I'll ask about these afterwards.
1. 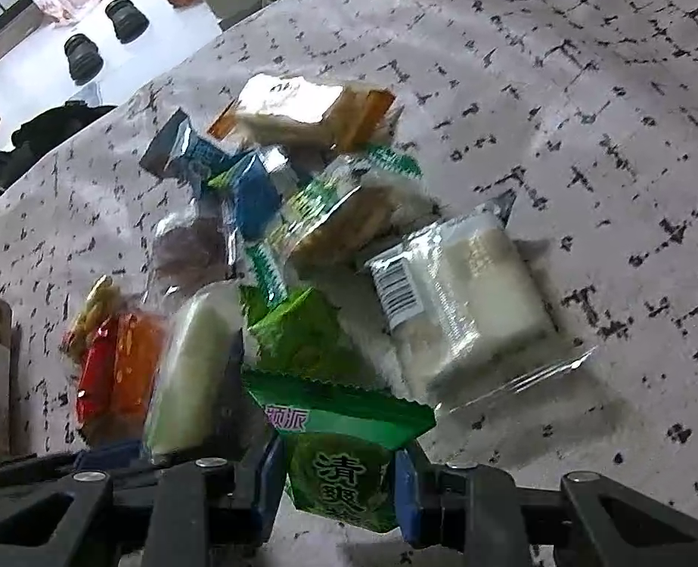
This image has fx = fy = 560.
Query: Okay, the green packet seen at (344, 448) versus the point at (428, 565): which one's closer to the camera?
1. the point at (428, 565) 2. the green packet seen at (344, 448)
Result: 2
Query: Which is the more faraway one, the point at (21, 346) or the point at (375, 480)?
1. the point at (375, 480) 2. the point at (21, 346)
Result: 2
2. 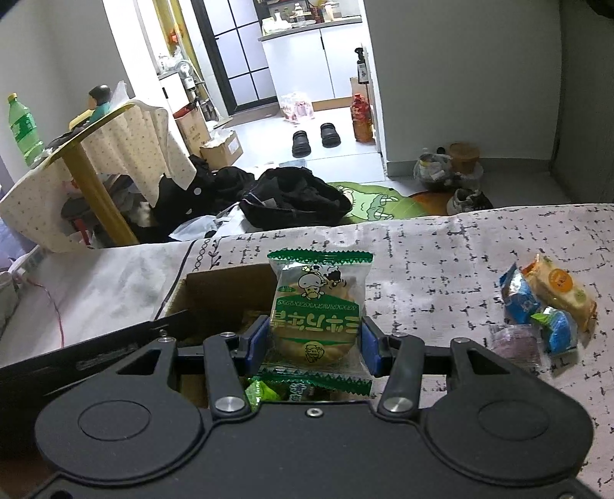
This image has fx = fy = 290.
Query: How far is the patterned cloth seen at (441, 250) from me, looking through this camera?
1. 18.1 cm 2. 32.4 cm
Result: 2
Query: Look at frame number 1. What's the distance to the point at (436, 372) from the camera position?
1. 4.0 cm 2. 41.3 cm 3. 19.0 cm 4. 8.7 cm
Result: 3
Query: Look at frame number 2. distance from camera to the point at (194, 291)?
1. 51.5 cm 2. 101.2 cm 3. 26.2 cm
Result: 3
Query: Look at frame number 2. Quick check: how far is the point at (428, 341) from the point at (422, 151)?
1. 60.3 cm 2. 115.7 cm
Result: 2
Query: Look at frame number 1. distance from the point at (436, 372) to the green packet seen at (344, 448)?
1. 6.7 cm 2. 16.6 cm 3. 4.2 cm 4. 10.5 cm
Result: 1
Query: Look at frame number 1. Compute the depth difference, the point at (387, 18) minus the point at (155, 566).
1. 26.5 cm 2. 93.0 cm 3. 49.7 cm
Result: 1
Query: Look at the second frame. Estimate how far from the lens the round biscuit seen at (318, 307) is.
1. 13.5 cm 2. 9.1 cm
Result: 1
